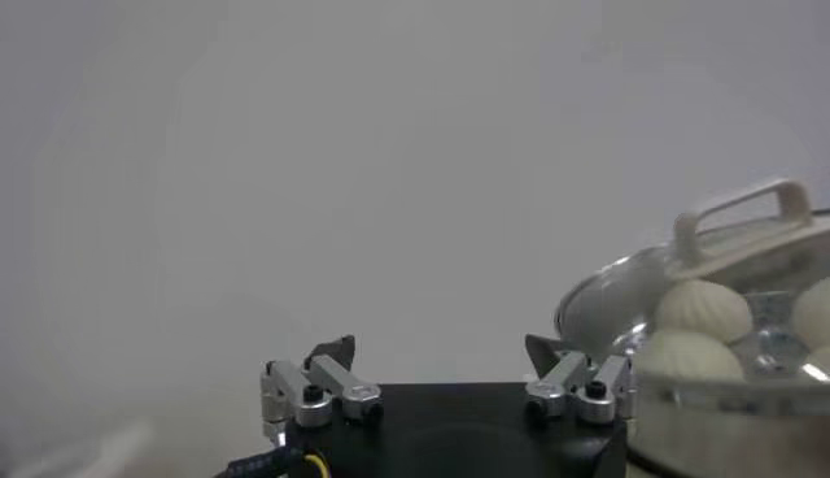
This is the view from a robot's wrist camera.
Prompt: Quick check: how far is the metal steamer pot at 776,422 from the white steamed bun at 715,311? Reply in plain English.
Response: It comes to 18.5cm.

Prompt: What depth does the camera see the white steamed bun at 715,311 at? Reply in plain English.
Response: It's roughly 35.5cm from the lens.

